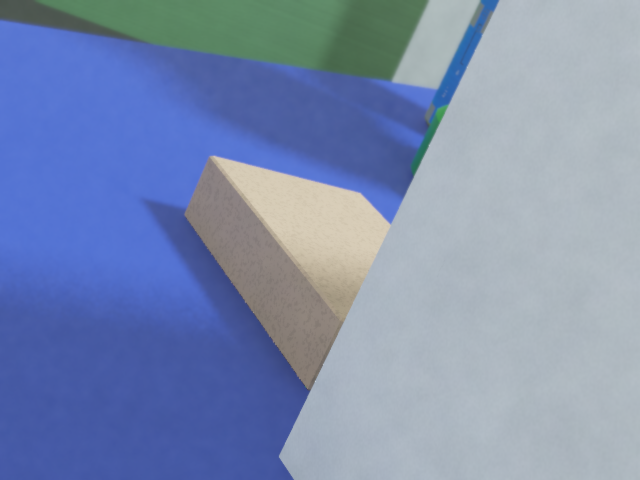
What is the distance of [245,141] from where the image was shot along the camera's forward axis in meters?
0.557

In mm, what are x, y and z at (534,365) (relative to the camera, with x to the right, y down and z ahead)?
(42, 24, 262)

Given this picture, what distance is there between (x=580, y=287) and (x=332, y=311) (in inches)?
4.65

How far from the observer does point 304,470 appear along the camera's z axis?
0.318 m

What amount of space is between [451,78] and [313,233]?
1.016 feet

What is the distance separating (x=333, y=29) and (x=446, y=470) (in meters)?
3.473

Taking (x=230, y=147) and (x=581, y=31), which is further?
(x=230, y=147)

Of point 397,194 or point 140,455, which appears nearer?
point 140,455

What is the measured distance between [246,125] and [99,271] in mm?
209

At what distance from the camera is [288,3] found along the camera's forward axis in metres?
3.638

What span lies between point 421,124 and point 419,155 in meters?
0.120

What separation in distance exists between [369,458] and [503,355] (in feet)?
0.153

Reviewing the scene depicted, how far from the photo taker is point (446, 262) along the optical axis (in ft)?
0.949

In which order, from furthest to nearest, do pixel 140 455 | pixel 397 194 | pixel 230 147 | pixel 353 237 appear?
pixel 397 194 → pixel 230 147 → pixel 353 237 → pixel 140 455

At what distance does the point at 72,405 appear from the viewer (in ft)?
1.014

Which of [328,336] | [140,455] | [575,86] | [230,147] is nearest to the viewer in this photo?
[575,86]

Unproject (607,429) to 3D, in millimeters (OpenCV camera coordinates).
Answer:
(52, 34, 244)

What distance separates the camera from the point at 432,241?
0.965 feet

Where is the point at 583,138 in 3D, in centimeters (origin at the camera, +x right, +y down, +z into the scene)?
(5.1, -2.0, 26.2)

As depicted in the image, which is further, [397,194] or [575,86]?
[397,194]

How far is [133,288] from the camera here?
38.1 centimetres

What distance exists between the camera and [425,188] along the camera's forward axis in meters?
0.299

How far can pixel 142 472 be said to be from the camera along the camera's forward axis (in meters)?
0.296
